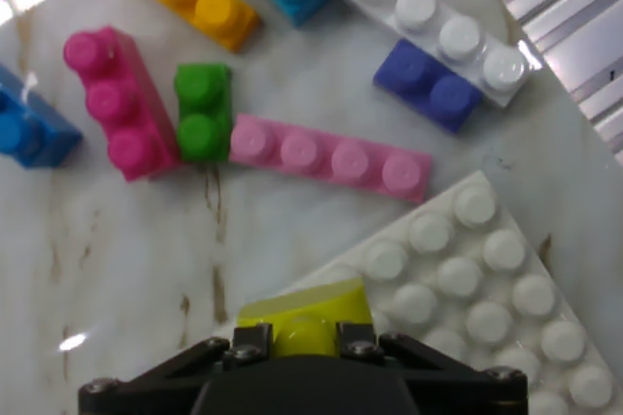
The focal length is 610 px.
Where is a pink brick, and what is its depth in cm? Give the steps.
Location: (297, 150)
Endpoints: (231, 136), (428, 179)
Span in pixels = sqrt((428 - 231)**2 + (179 - 136)**2) = 202 px
Physical span ~ 12.1 cm
Distance = focal length * physical span / span in pixels = 610 * 12.1 / 202 = 36.5 cm
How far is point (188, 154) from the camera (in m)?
0.377
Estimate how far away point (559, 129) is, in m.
0.398
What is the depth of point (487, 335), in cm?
36.2
